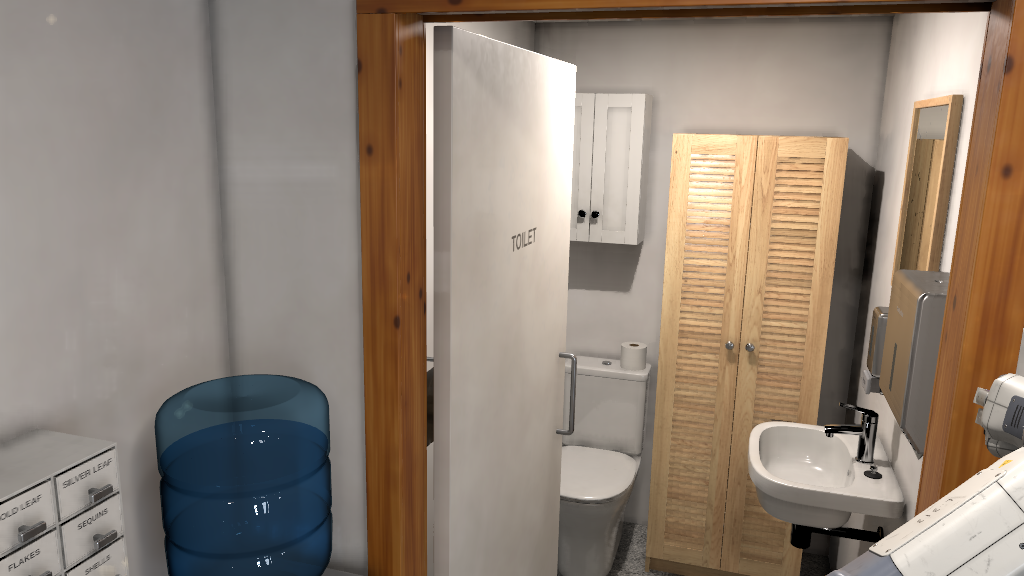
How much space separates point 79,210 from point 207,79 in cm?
35.9

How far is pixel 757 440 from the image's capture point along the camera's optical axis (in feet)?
7.75

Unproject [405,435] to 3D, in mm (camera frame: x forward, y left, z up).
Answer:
(1391, 196, -272)

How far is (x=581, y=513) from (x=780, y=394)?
2.887 ft

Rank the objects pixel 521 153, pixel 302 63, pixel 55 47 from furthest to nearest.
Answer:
pixel 521 153 > pixel 302 63 > pixel 55 47

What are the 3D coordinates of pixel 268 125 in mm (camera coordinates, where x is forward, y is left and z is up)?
(1334, 430, 287)

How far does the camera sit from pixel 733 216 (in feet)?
9.06

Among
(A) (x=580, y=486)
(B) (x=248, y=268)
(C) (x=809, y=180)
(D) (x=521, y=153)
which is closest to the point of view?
(B) (x=248, y=268)

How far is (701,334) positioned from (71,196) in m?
2.28

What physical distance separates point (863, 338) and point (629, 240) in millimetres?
967

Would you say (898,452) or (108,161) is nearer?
(108,161)

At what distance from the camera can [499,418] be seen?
1750 millimetres

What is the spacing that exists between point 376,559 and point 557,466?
0.97 metres

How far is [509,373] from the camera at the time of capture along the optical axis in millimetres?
1790

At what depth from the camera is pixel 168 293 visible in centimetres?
128.8

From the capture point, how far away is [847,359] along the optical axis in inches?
122.94

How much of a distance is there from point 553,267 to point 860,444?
3.452ft

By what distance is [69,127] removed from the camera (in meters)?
1.07

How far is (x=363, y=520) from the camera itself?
1.44m

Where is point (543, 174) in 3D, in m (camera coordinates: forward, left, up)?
(1.906, -0.080, 0.287)

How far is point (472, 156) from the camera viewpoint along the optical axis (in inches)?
57.27

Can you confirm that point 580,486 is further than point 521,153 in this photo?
Yes

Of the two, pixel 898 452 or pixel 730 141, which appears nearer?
pixel 898 452
